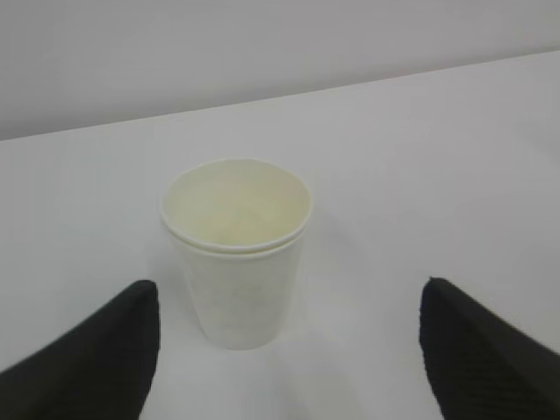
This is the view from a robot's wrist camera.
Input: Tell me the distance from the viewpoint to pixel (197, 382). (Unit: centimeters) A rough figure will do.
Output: approx. 23cm
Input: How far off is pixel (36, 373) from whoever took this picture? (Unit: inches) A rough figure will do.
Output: approx. 3in
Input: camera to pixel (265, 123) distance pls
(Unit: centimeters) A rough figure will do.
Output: approx. 44cm
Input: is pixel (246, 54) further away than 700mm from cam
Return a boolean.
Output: false
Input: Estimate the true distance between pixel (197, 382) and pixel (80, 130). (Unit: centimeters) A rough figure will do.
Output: approx. 30cm
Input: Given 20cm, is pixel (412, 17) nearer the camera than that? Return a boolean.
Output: false
